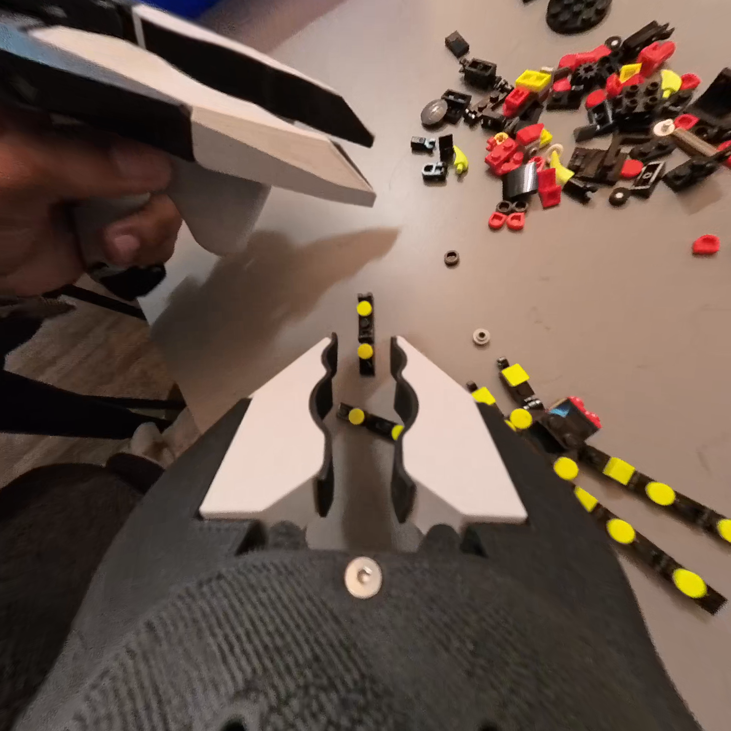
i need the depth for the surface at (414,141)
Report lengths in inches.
7.1 inches
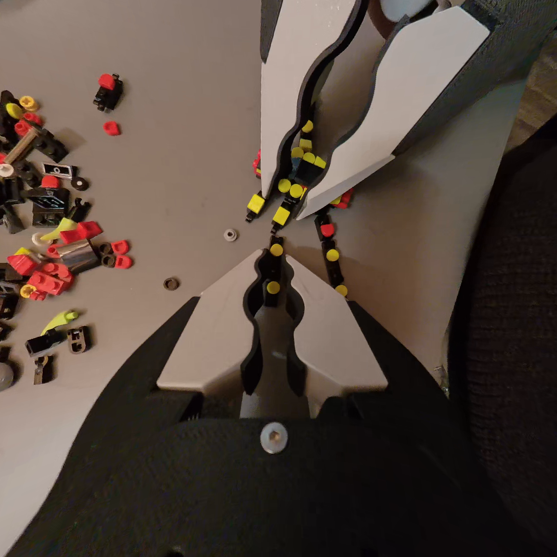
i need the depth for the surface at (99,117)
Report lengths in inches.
6.0 inches
